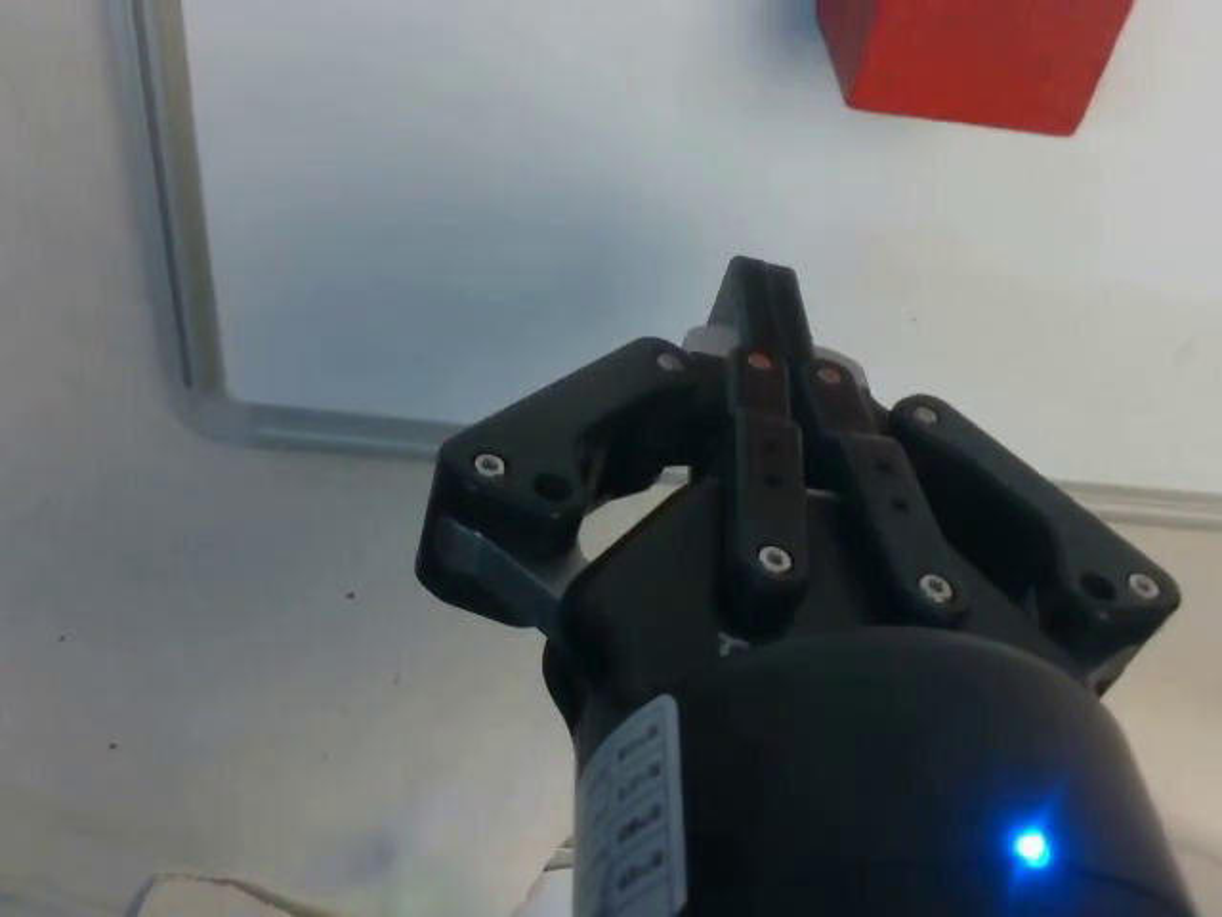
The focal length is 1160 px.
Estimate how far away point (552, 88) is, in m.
0.292
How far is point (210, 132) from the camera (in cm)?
29.9
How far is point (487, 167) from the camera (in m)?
0.306
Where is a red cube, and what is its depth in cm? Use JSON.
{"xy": [972, 58], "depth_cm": 23.1}
